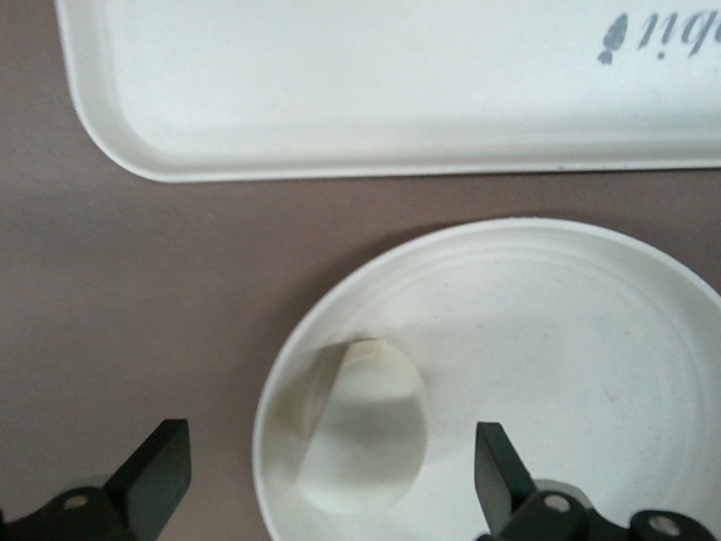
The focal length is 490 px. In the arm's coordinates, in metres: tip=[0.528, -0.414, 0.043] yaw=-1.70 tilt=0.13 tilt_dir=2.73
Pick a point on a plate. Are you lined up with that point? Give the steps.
Plate: pixel (561, 330)
Spot straight below the gripper: (338, 409)
Gap right in the picture ≈ 0.090 m
Gap up in the picture ≈ 0.027 m
Picture right, in the arm's axes = (cos(yaw), sin(yaw)) = (cos(-1.70), sin(-1.70)) = (-0.129, -0.992)
Picture up, in the arm's axes = (-sin(yaw), cos(yaw)) = (0.992, -0.129)
Move = gap right · picture right + gap up · picture up = 0.090 · (-0.129, -0.992) + 0.027 · (0.992, -0.129) = (0.015, -0.093) m
Target = tip + move = (0.528, -0.414) + (0.015, -0.093) = (0.543, -0.507) m
Length of the move = √(0.015² + (-0.093)²) = 0.094 m
Lined up (within 0.02 m)? 0.094 ≥ 0.02, so no
